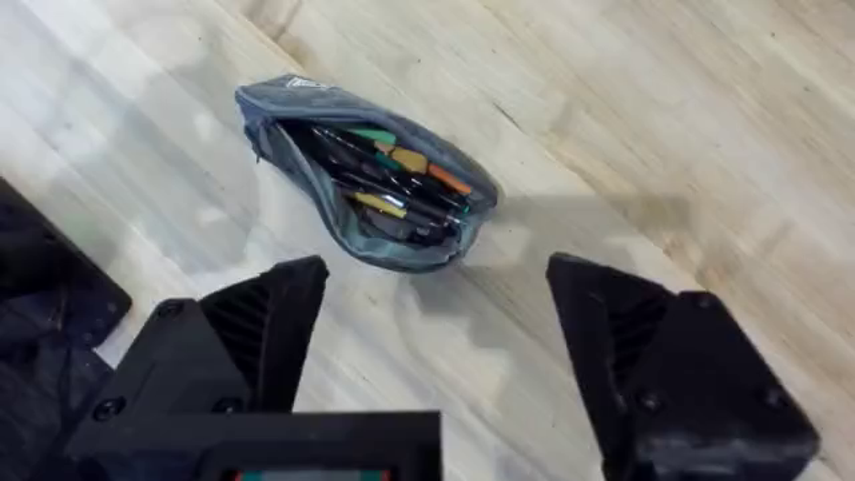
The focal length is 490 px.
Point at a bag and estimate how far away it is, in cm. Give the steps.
Pixel: (289, 100)
Edges: (236, 100), (472, 242)
Apparent size = sqrt((472 - 236)**2 + (242 - 100)**2) = 275 px
Actual size ~ 22.2 cm
Distance = focal length * actual size / apparent size = 490 * 22.2 / 275 = 39.6 cm
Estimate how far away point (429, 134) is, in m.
0.363
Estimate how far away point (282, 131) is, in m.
0.370
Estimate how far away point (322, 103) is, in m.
0.368
